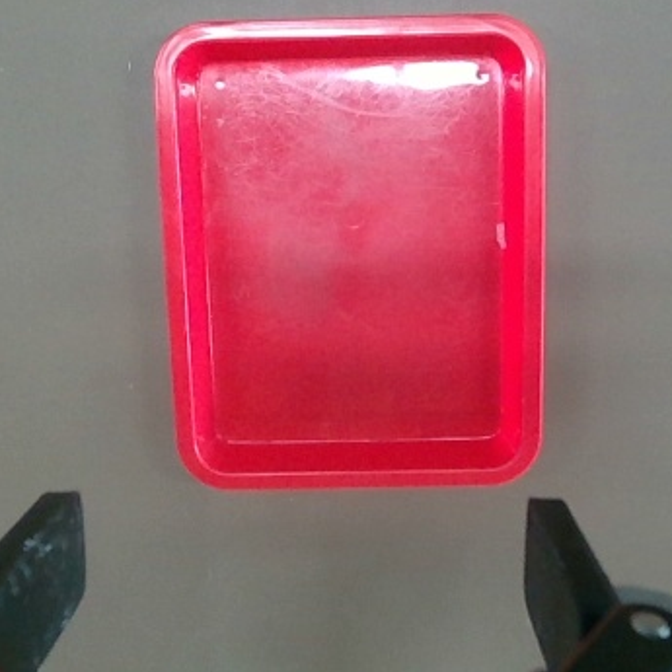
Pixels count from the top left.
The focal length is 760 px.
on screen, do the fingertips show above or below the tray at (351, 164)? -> Below
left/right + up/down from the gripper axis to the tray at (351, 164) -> Right by 0.2 in, up by 2.7 in
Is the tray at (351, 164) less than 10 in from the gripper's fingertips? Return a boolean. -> False
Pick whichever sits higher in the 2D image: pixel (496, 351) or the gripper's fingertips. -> Pixel (496, 351)
